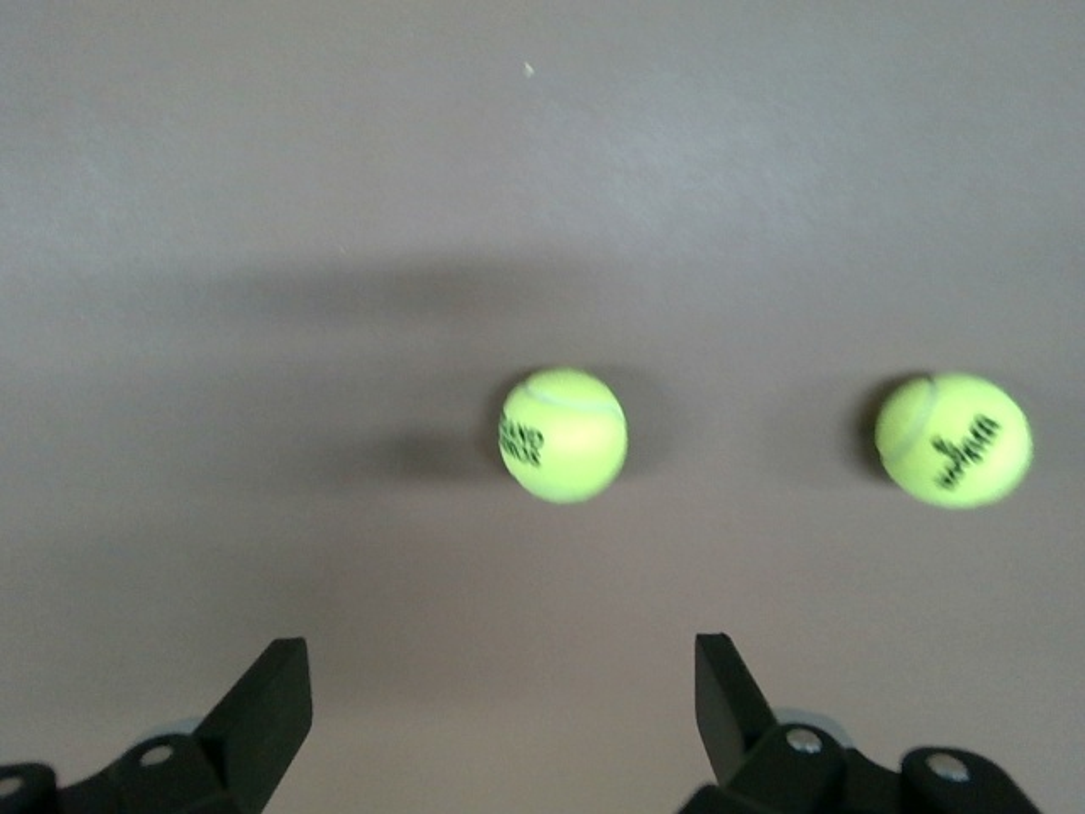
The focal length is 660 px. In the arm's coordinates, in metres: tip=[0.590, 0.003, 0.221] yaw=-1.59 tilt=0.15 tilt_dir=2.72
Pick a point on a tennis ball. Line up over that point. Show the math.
Tennis ball: at (563, 419)
Going straight down, the gripper lands at: (540, 449)
Offset right in the image ≈ 0.011 m
Offset up in the image ≈ 0.013 m
Image right, in the arm's axes = (cos(yaw), sin(yaw)) = (cos(-1.59), sin(-1.59)) = (-0.019, -1.000)
Image up, in the arm's axes = (-sin(yaw), cos(yaw)) = (1.000, -0.019)
Move = offset right × image right + offset up × image up = 0.011 × (-0.019, -1.000) + 0.013 × (1.000, -0.019) = (0.013, -0.011) m
New position = tip + move = (0.590, 0.003) + (0.013, -0.011) = (0.603, -0.008) m
Length of the move = √(0.013² + (-0.011)²) = 0.017 m
Already lined up (within 0.02 m)? 0.017 < 0.02, so yes
